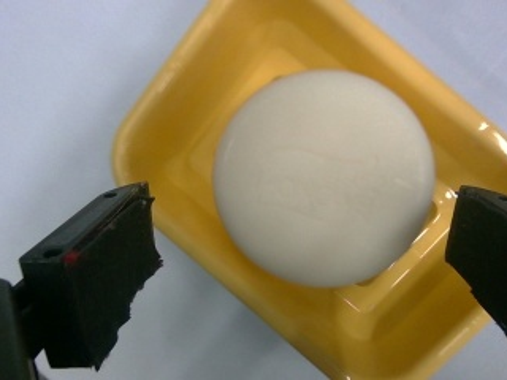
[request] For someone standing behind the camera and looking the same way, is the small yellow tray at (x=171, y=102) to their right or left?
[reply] Left
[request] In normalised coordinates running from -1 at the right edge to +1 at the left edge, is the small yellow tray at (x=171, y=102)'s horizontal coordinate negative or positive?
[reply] Positive
